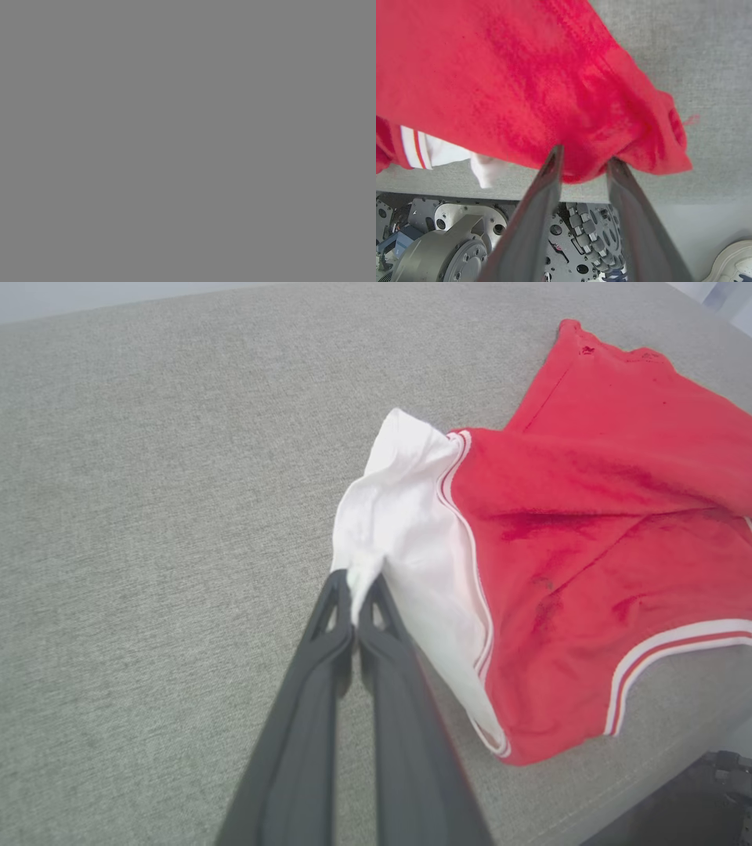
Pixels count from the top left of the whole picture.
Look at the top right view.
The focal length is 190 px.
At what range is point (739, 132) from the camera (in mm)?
106

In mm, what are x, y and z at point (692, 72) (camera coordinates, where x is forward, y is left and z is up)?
(104, -75, 40)

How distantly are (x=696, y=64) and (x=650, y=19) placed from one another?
36 millimetres

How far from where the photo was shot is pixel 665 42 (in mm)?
101

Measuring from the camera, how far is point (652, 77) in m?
0.108

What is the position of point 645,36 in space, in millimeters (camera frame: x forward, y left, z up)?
(103, -46, 60)

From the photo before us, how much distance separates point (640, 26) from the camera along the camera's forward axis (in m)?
0.102

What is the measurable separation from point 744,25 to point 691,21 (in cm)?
2.9

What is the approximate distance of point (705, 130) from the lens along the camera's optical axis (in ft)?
0.366

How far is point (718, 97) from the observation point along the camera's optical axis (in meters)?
0.105

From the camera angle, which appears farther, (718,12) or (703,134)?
(703,134)

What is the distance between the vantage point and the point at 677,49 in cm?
10.1

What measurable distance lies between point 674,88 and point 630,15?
0.161 feet

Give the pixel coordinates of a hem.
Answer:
(664, 157)

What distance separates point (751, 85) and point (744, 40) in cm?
2.6

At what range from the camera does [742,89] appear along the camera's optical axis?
101mm
